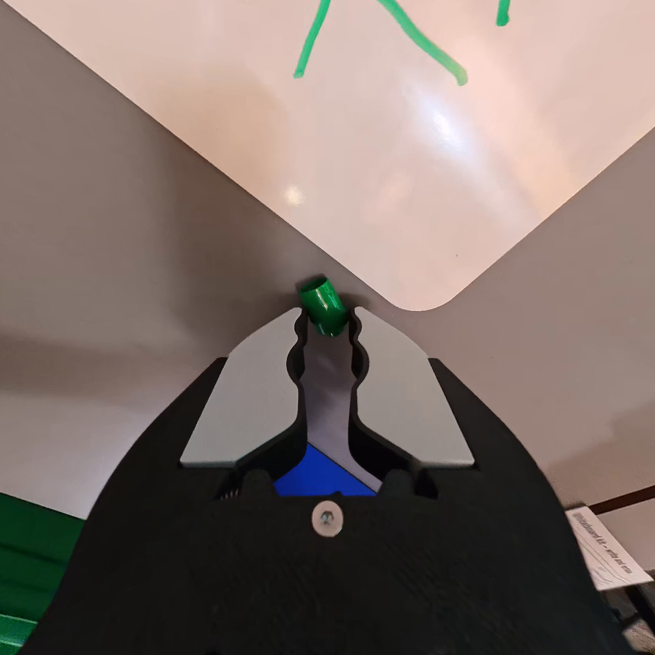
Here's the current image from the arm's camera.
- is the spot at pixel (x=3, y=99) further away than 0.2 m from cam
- no
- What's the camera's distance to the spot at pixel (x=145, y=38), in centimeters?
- 9.1 cm.
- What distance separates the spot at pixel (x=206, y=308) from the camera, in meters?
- That's 0.149 m.
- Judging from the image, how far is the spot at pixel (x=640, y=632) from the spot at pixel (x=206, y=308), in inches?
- About 155.8 in.
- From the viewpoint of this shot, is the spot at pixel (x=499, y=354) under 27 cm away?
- yes
